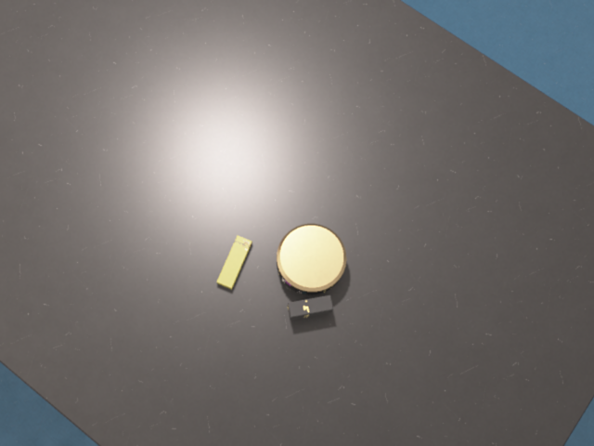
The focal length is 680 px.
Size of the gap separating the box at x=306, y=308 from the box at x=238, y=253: 7.1 cm
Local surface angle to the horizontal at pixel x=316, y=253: 0°
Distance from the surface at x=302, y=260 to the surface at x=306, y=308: 5.8 cm
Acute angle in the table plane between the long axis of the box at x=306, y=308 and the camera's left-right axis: 11°
